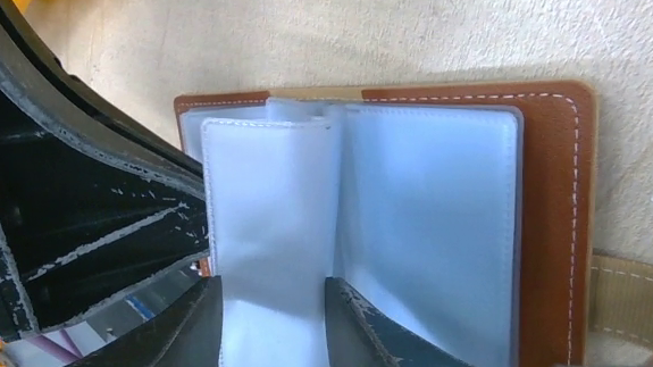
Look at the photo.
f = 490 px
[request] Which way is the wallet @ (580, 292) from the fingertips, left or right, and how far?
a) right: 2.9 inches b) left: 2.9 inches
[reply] a)
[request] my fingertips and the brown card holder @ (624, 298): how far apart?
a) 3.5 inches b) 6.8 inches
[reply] a)
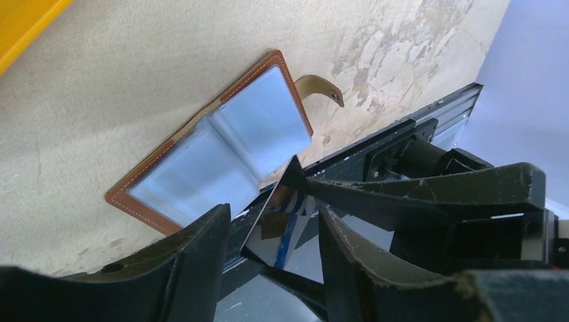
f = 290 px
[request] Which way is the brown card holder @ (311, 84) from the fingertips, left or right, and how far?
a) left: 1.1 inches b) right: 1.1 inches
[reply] b)
